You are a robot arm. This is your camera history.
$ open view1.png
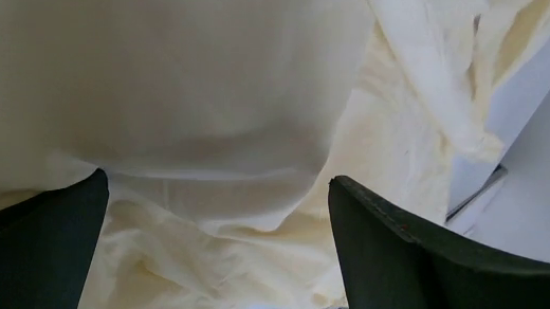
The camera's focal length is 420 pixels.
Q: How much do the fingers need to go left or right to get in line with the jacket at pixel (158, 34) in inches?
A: 0.6 inches to the left
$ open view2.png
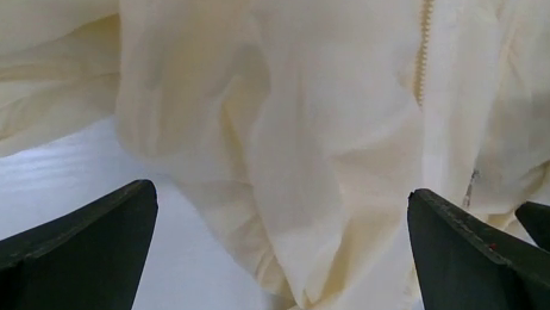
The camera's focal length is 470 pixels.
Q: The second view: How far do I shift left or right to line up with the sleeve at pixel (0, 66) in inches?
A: 4.4 inches to the left
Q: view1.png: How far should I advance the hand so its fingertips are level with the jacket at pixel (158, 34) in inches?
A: around 0.8 inches
